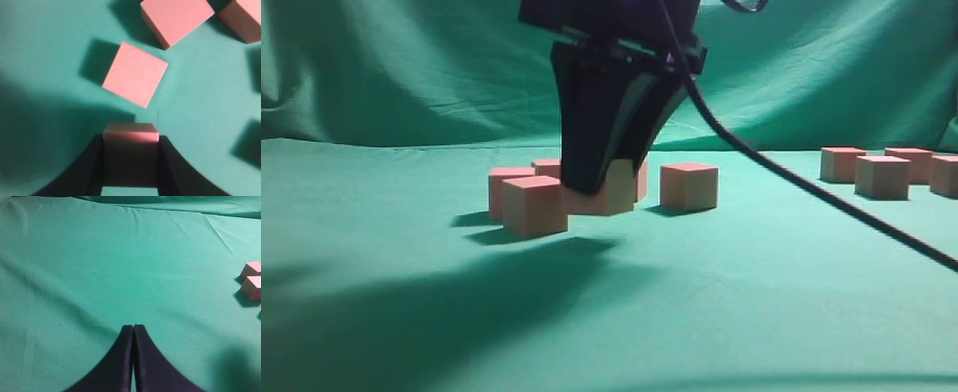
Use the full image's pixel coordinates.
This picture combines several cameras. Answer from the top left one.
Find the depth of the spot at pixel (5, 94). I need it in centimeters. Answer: 15.6 centimeters.
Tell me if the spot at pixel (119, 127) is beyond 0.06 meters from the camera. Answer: Yes.
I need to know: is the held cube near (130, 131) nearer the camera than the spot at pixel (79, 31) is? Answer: Yes.
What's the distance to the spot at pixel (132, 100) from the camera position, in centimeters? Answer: 12.1 centimeters.
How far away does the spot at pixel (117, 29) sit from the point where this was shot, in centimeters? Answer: 14.7 centimeters.
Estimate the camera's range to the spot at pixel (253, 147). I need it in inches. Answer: 5.8 inches.
